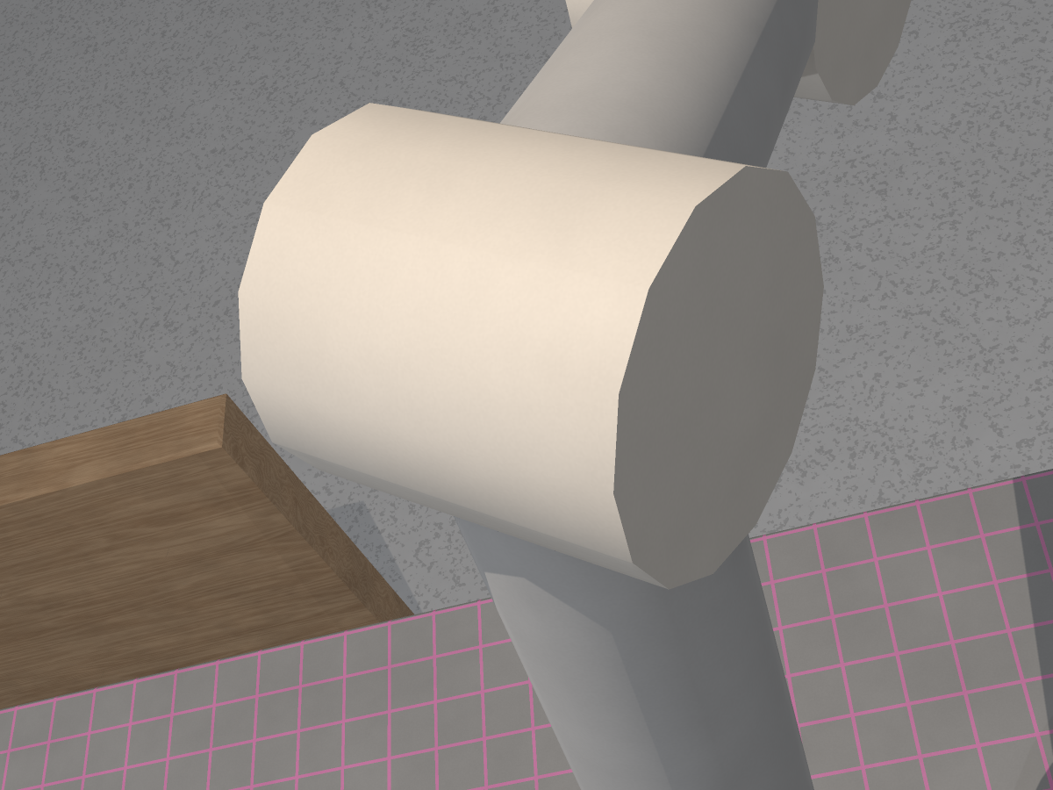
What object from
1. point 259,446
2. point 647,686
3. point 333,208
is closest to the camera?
point 333,208

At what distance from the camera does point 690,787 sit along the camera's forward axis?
39.2 cm

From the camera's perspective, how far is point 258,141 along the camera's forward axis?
2.69 meters

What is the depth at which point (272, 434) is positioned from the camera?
1.074 feet

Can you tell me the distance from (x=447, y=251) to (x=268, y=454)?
4.407 feet

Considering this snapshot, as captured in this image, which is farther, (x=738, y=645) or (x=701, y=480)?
(x=738, y=645)

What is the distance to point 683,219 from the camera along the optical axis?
0.883ft

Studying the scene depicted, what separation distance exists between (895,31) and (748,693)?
25.6 centimetres

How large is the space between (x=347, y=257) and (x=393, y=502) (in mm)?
1839

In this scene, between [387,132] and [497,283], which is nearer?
[497,283]

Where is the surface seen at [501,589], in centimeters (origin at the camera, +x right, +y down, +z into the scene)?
(-0.6, 4.4, 34.8)

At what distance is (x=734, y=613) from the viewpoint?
36.2cm

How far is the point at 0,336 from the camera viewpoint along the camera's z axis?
2621mm

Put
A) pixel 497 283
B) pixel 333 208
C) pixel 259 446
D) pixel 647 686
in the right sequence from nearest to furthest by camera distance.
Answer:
pixel 497 283 → pixel 333 208 → pixel 647 686 → pixel 259 446

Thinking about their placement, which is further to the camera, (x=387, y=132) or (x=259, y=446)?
(x=259, y=446)

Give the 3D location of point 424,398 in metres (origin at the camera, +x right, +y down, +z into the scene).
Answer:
(-0.019, 0.001, 0.289)

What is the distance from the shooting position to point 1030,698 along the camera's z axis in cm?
69.7

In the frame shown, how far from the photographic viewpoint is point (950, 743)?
0.70m

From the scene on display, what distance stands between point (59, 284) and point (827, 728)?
2174mm

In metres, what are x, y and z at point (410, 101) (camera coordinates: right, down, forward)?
(-0.197, -0.498, 2.610)

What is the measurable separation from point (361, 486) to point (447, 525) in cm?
16.1

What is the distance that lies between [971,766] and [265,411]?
0.47 meters

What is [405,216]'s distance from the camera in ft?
0.96
